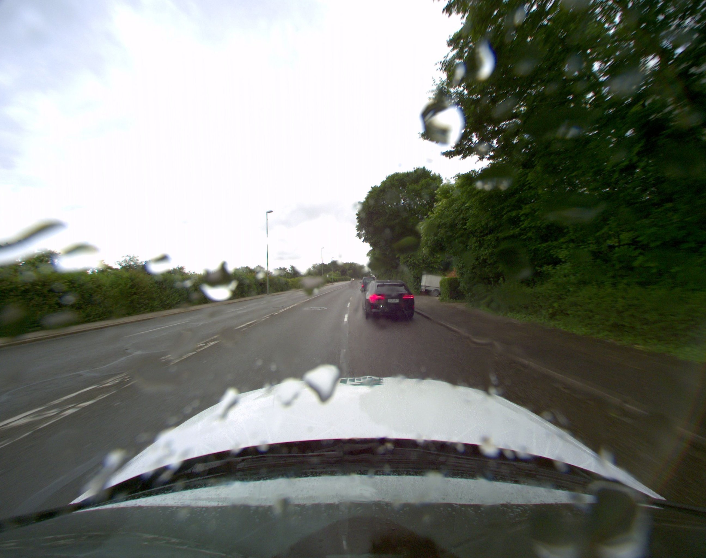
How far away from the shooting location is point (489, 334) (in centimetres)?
648

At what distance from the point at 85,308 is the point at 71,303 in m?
0.59

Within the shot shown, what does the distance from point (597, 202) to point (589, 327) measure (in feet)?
8.74

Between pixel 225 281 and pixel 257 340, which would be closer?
pixel 257 340

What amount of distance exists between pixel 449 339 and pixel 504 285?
356 cm

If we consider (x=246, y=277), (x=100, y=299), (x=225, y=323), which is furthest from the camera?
(x=246, y=277)

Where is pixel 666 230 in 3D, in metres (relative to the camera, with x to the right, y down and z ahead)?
(5.90, -0.89, 5.05)

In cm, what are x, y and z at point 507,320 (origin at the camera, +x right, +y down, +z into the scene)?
(457, 128, 806)

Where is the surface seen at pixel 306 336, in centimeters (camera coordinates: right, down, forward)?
(-139, 157, 715)

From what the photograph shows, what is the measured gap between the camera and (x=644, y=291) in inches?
198

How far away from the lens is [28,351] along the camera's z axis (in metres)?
6.97

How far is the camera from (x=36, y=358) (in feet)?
19.9

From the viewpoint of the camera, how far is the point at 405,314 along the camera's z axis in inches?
364

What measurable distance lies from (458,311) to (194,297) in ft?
62.6

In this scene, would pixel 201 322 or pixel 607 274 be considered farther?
pixel 201 322

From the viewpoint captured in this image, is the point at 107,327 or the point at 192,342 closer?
the point at 192,342

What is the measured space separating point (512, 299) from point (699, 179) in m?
4.62

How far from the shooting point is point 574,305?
246 inches

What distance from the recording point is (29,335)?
9077 millimetres

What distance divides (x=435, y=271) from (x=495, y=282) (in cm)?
1183

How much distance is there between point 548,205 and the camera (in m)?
6.56

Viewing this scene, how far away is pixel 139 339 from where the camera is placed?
776cm

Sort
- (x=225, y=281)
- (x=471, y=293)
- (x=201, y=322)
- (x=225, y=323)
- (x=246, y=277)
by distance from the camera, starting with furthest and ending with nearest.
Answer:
(x=246, y=277) > (x=225, y=281) > (x=471, y=293) > (x=201, y=322) > (x=225, y=323)
